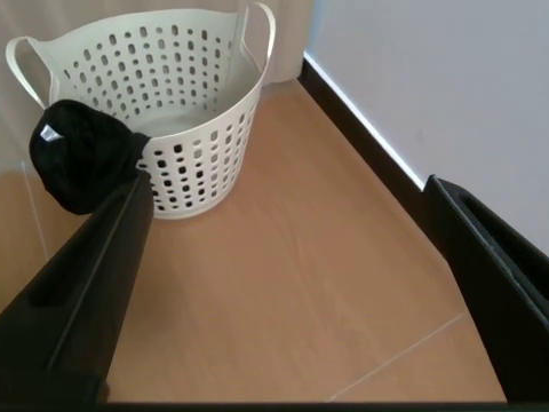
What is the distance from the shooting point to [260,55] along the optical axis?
0.76 meters

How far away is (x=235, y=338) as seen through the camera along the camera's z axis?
74.6 centimetres

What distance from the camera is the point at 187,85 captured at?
935 millimetres

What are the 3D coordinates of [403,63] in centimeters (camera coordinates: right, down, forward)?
(27.2, -30.1, 79.3)

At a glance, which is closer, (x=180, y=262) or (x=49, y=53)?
(x=49, y=53)

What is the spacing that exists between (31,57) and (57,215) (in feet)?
1.18

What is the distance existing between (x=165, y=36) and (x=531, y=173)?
0.78 metres

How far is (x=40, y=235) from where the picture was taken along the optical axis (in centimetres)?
82.8

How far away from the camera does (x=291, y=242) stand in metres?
0.87

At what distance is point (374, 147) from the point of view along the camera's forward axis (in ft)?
3.18

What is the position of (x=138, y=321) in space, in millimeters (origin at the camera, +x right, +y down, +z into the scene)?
(-277, 235, 746)

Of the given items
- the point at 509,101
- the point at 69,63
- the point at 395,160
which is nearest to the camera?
the point at 509,101

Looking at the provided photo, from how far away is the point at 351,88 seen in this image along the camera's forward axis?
3.205 ft

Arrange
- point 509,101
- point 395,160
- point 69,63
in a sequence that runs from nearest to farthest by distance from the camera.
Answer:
point 509,101 < point 69,63 < point 395,160

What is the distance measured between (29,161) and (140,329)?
0.51m

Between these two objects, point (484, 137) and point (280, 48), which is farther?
point (280, 48)

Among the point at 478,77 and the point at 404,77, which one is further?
the point at 404,77

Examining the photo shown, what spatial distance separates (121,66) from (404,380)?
90.8 cm

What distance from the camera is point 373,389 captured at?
0.72 m

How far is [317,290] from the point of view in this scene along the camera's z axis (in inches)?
32.16

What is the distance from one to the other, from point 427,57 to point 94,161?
25.30 inches

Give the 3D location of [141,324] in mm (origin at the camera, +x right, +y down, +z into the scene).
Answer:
(-271, 242, 743)

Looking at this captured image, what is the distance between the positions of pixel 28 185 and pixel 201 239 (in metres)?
0.46
